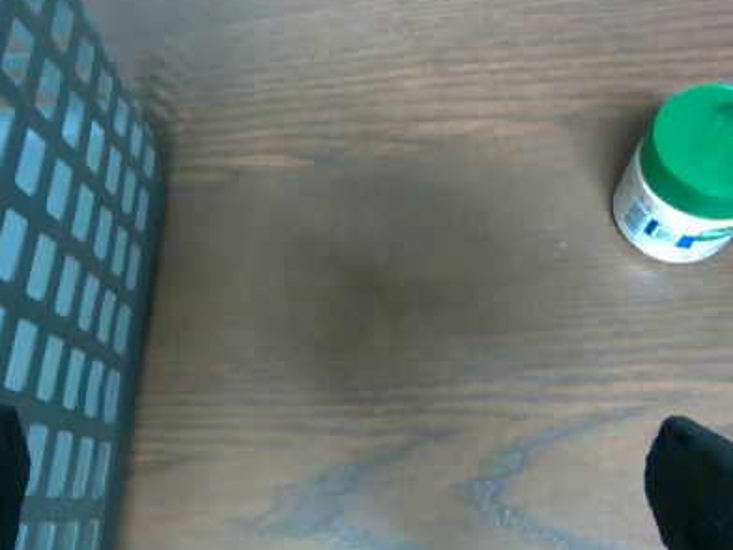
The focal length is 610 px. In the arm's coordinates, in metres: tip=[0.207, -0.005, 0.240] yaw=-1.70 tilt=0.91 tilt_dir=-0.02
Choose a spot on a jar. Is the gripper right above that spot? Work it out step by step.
Jar: pixel (711, 167)
Where the gripper would land: (409, 504)
Gap right in the image ≈ 0.151 m
Gap up in the image ≈ 0.144 m
Image right, in the arm's axes = (cos(yaw), sin(yaw)) = (cos(-1.70), sin(-1.70)) = (-0.129, -0.992)
Image up, in the arm's axes = (-sin(yaw), cos(yaw)) = (0.992, -0.129)
Move = gap right · image right + gap up · image up = 0.151 · (-0.129, -0.992) + 0.144 · (0.992, -0.129) = (0.123, -0.168) m
Goal = tip + move = (0.207, -0.005) + (0.123, -0.168) = (0.330, -0.173) m
Distance to move = √(0.123² + (-0.168)²) = 0.208 m
Lined up (within 0.02 m)? 0.208 ≥ 0.02, so no
